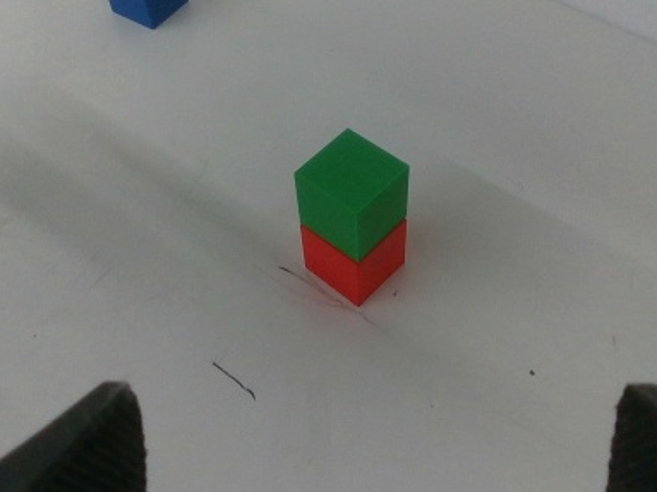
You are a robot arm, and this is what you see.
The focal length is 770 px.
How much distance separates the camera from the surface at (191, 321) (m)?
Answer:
0.526 m
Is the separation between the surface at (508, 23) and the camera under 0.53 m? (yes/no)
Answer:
No
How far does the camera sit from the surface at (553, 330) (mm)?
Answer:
509 mm
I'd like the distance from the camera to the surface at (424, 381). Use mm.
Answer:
492 mm
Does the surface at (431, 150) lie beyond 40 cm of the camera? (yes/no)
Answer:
Yes
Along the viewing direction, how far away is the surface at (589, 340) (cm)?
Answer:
50.3 cm
